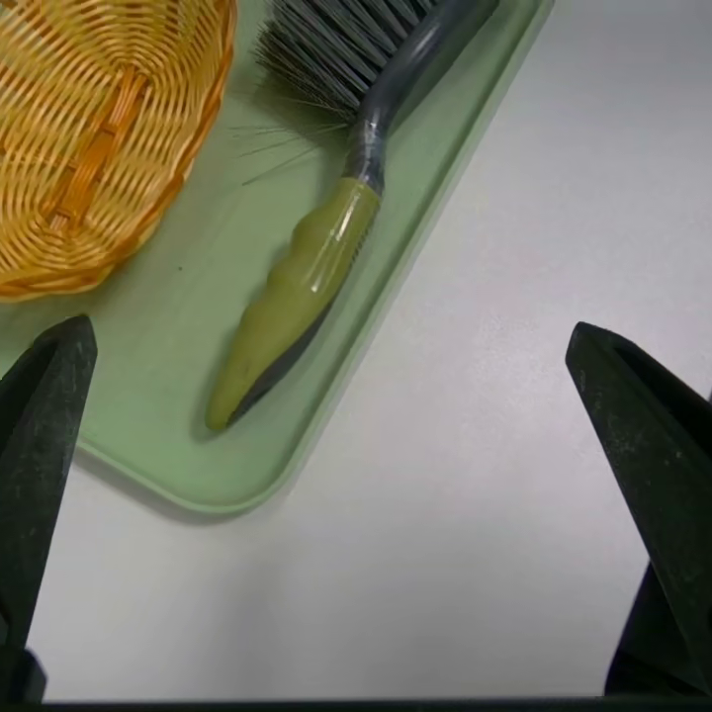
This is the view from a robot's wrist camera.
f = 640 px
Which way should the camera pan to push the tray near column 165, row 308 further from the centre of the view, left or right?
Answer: right
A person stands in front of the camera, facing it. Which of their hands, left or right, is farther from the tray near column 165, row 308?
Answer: left
